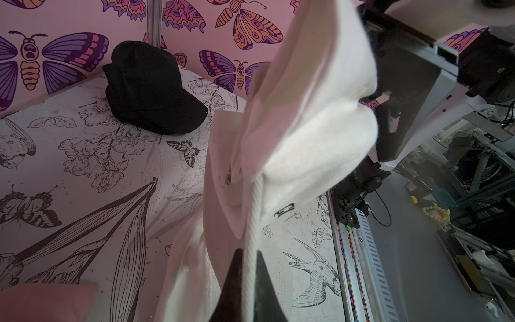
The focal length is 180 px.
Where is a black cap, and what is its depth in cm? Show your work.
Position in the image: (149, 99)
Endpoints: (113, 114), (179, 72)
Apparent size = √((179 - 113)² + (114 - 72)²) = 78 px
Physical size ≈ 17.2 cm
Depth = focal length · physical size / apparent size = 180 · 17.2 / 78 = 39.7 cm
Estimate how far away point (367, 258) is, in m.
0.442
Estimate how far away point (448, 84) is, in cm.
15.0
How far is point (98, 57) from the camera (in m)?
0.497
